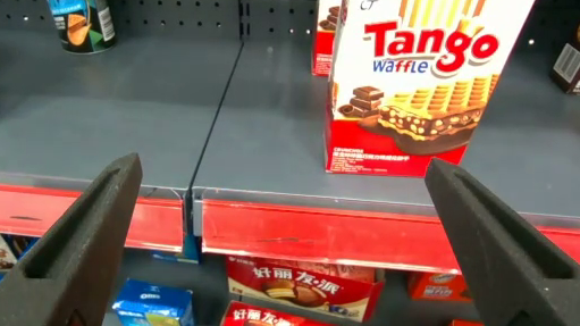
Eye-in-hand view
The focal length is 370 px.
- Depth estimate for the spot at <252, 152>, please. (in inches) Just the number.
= 12.2
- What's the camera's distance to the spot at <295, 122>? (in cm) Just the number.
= 34.9
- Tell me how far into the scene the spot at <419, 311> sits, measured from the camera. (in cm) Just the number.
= 64.6
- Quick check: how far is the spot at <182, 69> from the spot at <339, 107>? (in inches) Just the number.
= 9.2
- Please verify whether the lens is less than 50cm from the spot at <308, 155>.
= yes
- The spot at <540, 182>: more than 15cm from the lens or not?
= yes
